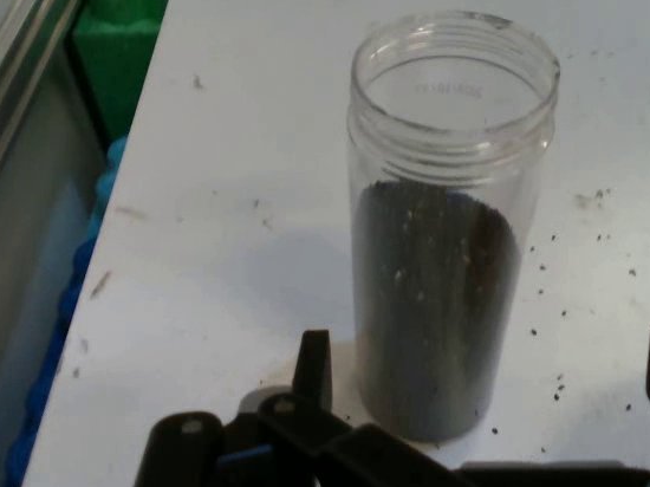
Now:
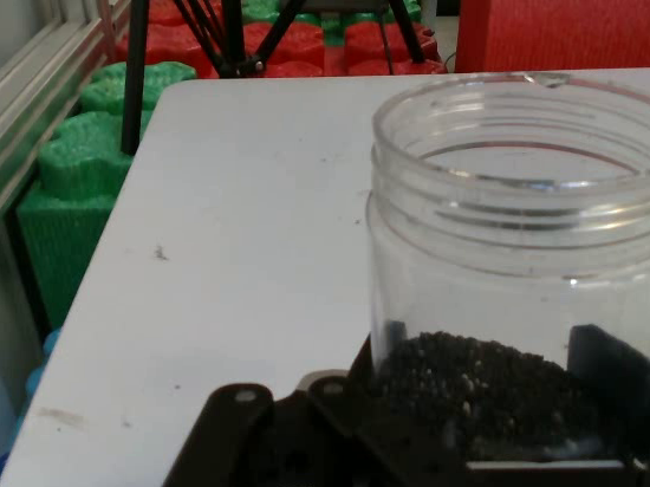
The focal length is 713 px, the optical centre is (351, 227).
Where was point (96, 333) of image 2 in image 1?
[152, 150]
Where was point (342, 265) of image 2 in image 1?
[349, 95]
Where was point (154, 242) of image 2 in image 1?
[192, 73]
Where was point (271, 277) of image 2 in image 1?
[290, 105]
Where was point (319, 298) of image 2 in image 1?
[329, 124]
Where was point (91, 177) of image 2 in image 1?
[135, 2]
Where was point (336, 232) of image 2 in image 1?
[347, 64]
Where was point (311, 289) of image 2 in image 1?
[322, 115]
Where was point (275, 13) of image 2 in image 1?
out of view
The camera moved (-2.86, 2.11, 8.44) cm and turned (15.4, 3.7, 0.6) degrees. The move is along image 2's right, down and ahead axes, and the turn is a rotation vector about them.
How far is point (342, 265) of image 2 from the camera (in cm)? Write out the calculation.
Match in image 1: (349, 95)
Lens distortion: small
Corrected for the turn = (349, 95) rotated by (-15.4, -3.7, -0.6) degrees = (303, 289)
Disparity in x = 303 - 342 = -39 px
Pixels from centre = 303 - 351 = -48 px
Depth = (focal length × move right - pixels from centre × move ahead) / disparity = (713 × (-2.86) - (-48) × 8.44) / (-39) = (-2039.18 - (-405.12)) / (-39) = -1634.06 / (-39) = 41.9 cm
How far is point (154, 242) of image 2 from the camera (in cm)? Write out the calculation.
Match in image 1: (192, 73)
Lens distortion: small
Corrected for the turn = (192, 73) rotated by (-15.4, -3.7, -0.6) degrees = (146, 268)
Disparity in y = 268 - 242 = 26 px
Pixels from centre = 268 - 227 = 41 px
Depth = (focal length × move down - pixels from centre × move ahead) / disparity = (713 × 2.11 - 41 × 8.44) / 26 = (1504.43 - 346.04) / 26 = 1158.39 / 26 = 44.6 cm
